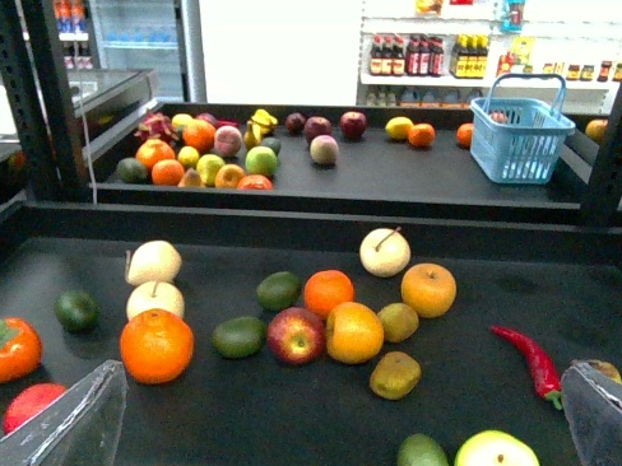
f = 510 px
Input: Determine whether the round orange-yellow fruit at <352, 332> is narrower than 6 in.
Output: Yep
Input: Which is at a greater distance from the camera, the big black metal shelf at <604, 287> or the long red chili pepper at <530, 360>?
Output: The big black metal shelf
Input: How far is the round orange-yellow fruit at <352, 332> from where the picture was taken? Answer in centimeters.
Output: 69 cm
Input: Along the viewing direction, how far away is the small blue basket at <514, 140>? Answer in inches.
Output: 51 in
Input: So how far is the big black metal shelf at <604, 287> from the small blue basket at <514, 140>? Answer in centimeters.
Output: 55 cm
